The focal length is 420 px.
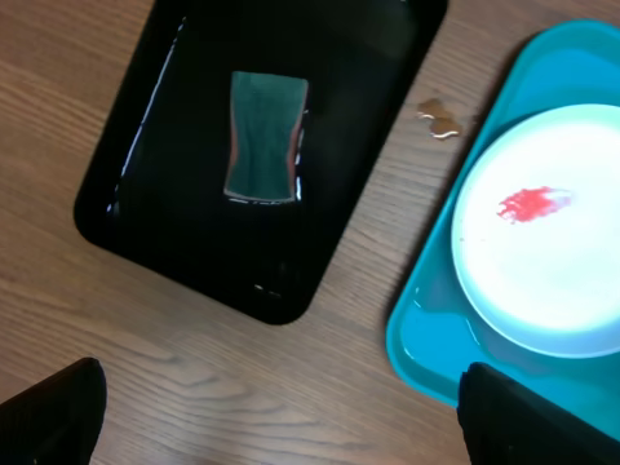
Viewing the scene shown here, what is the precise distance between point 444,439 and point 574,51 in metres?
0.324

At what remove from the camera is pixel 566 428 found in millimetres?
67

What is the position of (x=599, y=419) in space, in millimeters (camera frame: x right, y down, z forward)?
(237, 153, 357)

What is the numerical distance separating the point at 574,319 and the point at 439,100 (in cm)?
20.3

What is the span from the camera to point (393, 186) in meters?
0.339

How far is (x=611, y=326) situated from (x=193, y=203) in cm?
34.2

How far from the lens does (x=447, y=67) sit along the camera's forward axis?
330mm

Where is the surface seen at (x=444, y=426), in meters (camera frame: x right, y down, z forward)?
(0.113, 0.164, 0.358)

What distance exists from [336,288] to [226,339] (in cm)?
10.1

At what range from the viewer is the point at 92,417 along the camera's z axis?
0.284 ft

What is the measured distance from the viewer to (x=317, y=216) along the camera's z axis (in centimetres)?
33.7

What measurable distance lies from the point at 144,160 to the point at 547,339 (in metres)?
0.350

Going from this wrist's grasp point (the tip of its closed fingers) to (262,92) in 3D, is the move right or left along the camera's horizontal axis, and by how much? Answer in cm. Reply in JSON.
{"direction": "left", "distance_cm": 2.7}

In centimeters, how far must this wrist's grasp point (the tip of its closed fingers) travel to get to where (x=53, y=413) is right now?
4.5

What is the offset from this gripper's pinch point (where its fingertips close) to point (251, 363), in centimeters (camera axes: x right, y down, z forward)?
(-4.3, 7.6, 25.6)

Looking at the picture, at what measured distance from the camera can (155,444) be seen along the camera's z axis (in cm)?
35.6

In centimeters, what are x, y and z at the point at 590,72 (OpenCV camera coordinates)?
(21.2, -12.1, 32.8)

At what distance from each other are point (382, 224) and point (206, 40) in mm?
201

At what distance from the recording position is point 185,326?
0.346 metres

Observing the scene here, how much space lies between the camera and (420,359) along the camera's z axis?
0.351 metres

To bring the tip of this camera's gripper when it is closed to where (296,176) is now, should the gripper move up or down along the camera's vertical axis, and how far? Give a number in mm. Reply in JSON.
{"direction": "up", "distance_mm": 76}

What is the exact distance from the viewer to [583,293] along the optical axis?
1.121 feet
